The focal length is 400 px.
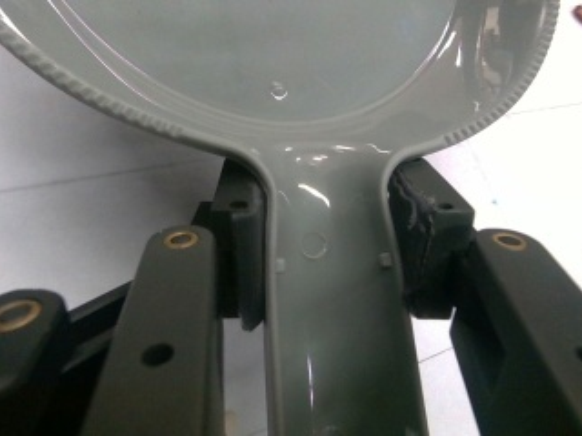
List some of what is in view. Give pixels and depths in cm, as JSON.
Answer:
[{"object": "dustpan handle", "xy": [333, 300], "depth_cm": 8.9}]

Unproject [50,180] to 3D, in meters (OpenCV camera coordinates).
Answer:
(-0.079, -0.012, 0.130)

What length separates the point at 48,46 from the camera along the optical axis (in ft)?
0.28

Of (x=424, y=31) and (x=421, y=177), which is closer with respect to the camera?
(x=421, y=177)

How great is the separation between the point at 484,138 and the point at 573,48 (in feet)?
0.36

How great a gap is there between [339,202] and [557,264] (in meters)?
0.05

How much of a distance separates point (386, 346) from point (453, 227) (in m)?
0.03

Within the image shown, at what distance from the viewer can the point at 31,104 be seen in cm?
13.7

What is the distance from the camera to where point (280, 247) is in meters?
0.09

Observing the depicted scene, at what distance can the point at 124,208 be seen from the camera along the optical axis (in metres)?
0.13

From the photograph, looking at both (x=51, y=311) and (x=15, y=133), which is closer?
(x=51, y=311)

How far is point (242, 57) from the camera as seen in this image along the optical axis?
11.7 cm

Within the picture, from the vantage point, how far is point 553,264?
72 millimetres

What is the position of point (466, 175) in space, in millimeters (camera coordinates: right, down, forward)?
(81, -20, 181)

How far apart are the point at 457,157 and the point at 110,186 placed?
0.15m

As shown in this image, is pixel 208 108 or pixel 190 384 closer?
pixel 190 384

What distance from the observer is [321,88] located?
4.84 inches

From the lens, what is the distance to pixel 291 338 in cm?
8.5
